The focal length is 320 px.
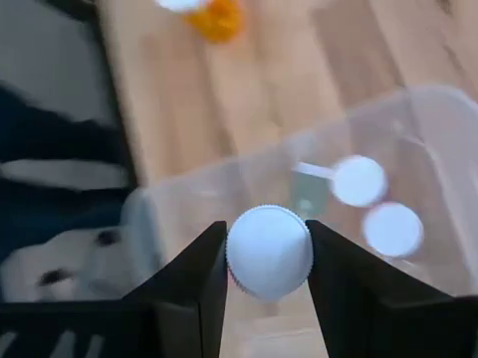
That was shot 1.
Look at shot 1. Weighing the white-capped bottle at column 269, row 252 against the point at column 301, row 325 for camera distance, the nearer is the white-capped bottle at column 269, row 252.
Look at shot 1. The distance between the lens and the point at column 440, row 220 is 0.207m.
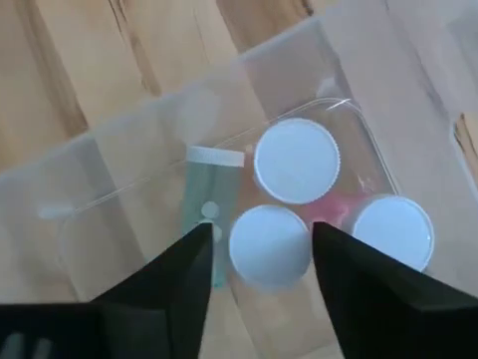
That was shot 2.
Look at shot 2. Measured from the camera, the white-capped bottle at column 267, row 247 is 0.099m away.
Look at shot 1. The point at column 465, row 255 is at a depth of 0.202m.
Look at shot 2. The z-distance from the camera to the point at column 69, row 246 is 0.174m.
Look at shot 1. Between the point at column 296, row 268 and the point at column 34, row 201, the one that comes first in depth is the point at column 296, row 268.
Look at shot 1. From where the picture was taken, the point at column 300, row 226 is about 0.093m away.
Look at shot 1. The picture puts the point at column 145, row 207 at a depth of 0.303m.
